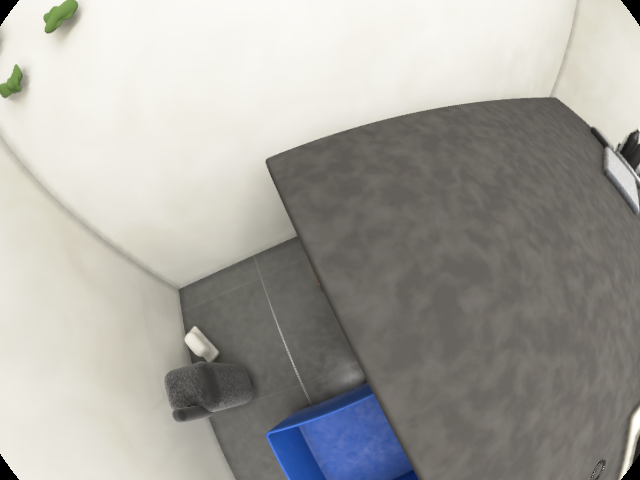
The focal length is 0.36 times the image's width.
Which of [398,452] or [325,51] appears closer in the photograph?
[325,51]

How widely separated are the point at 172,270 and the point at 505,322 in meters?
1.368

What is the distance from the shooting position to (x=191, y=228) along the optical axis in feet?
3.048

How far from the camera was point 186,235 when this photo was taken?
946 millimetres

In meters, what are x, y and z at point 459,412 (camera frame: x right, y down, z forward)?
(0.203, 0.251, 0.228)

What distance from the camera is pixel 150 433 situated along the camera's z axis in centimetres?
46.3

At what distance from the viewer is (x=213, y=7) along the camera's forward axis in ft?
1.094

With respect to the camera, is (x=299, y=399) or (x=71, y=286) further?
(x=299, y=399)

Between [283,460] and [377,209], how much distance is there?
0.803 meters

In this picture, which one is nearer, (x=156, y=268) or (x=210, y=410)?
(x=210, y=410)

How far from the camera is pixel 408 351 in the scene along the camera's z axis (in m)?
0.292

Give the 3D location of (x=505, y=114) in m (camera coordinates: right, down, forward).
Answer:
(0.697, -0.472, 0.583)

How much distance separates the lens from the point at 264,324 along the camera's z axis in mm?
1082

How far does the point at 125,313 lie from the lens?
69.5cm

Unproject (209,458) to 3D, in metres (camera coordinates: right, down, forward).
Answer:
(-0.503, 0.994, 0.631)

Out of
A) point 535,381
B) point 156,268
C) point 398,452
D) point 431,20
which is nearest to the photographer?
point 535,381

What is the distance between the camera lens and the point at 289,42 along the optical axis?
1.658 ft

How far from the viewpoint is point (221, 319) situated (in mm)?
1115

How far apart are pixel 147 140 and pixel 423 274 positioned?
0.831 meters

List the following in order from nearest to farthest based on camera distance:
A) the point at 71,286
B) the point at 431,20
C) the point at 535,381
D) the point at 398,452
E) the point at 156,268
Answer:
the point at 535,381
the point at 71,286
the point at 431,20
the point at 398,452
the point at 156,268

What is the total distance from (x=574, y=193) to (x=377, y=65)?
0.793 meters

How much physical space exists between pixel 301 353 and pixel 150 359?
69.8 centimetres

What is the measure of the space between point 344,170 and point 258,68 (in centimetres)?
43.4
